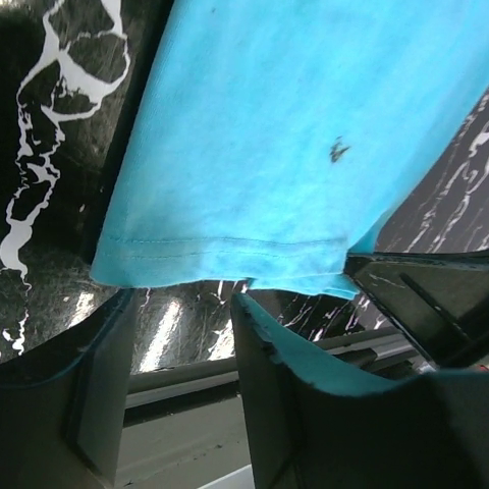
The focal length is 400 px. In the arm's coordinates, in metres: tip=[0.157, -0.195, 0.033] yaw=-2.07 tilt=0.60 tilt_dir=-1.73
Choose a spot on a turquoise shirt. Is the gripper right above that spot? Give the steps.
Turquoise shirt: pixel (269, 132)
Where the gripper would land: (163, 276)
Offset right in the picture ≈ 0.050 m
Offset up in the picture ≈ 0.048 m
Picture right, in the arm's axes = (cos(yaw), sin(yaw)) = (cos(-2.07), sin(-2.07)) = (-0.479, -0.878)
Picture up, in the arm's axes = (-sin(yaw), cos(yaw)) = (0.878, -0.479)
Move = offset right × picture right + offset up × picture up = 0.050 × (-0.479, -0.878) + 0.048 × (0.878, -0.479) = (0.018, -0.067) m
New position = tip + move = (0.157, -0.195) + (0.018, -0.067) = (0.175, -0.262) m
Distance to move = √(0.018² + (-0.067)²) = 0.069 m
Lined up (within 0.02 m)? 0.069 ≥ 0.02, so no
